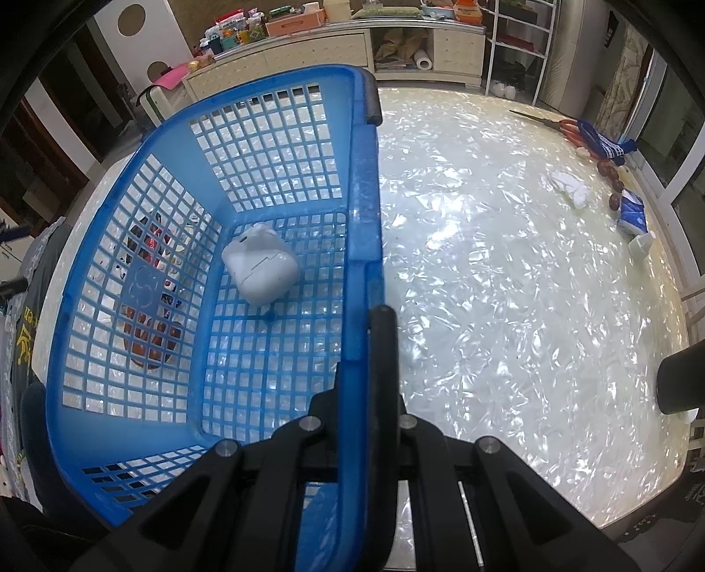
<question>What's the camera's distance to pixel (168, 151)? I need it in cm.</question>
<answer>16.0 centimetres.</answer>
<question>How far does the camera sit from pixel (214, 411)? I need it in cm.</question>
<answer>19.6 centimetres.</answer>
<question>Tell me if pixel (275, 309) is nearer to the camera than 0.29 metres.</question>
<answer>Yes.</answer>
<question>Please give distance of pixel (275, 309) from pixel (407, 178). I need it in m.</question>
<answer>0.192 metres.</answer>
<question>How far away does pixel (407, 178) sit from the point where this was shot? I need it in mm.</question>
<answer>267 millimetres.</answer>
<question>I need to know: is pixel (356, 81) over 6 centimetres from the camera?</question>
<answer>Yes.</answer>
